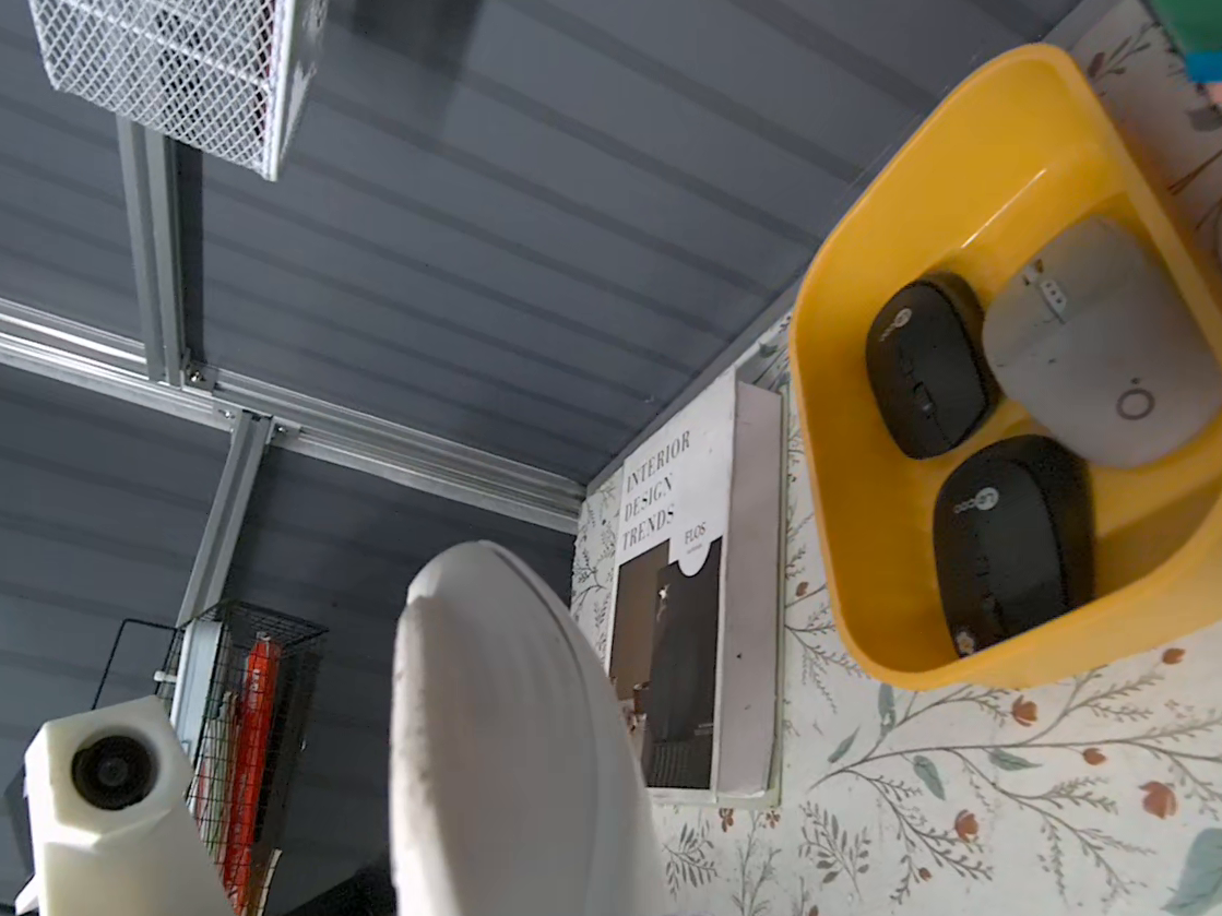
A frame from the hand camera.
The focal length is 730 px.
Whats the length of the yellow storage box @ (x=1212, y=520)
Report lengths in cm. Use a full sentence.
Taking its longest dimension, the yellow storage box @ (x=1212, y=520) measures about 23.6cm.
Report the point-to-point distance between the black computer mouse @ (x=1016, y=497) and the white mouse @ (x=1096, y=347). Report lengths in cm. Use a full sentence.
The vector from the black computer mouse @ (x=1016, y=497) to the white mouse @ (x=1096, y=347) has a length of 5.9cm.
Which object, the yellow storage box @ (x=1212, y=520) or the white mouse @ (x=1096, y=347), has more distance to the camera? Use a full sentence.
For the yellow storage box @ (x=1212, y=520) versus the white mouse @ (x=1096, y=347), the deeper object is the white mouse.
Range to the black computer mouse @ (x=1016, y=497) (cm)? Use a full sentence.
The scene depth at the black computer mouse @ (x=1016, y=497) is 30.1cm.
